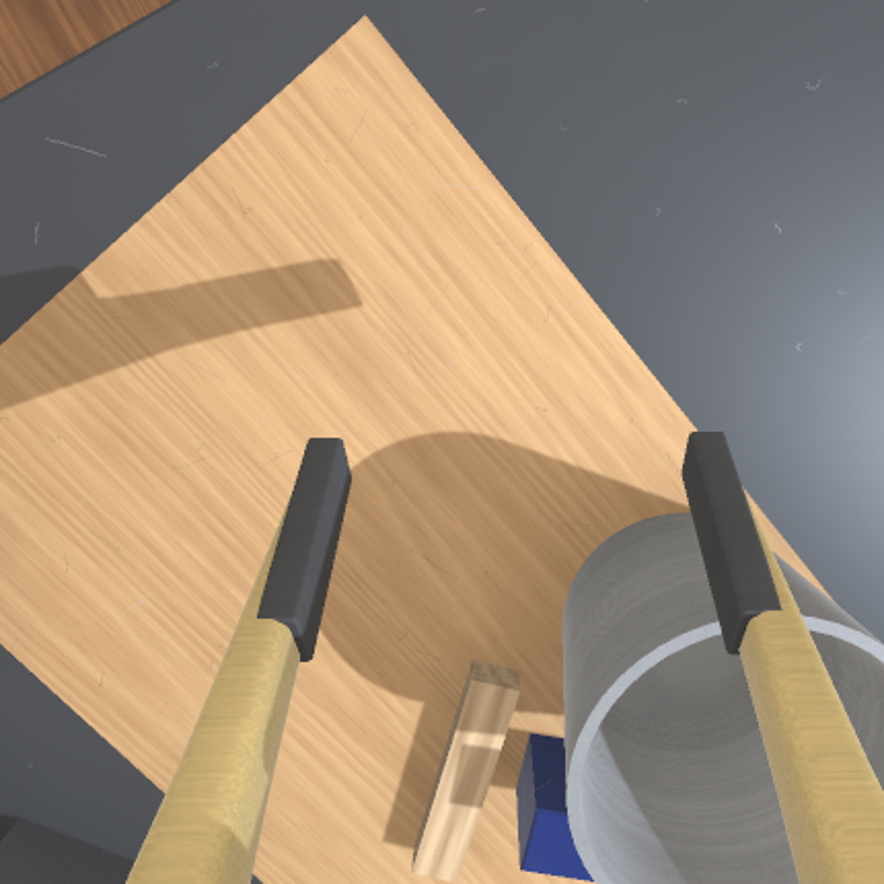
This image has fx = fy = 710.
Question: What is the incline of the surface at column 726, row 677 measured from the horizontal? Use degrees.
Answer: 0

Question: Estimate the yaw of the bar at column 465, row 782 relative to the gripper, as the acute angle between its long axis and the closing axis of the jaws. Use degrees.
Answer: 73

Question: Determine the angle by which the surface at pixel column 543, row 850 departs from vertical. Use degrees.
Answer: 90

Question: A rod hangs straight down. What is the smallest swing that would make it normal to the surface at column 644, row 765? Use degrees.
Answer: 85

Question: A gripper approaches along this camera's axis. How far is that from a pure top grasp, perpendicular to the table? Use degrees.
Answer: 17

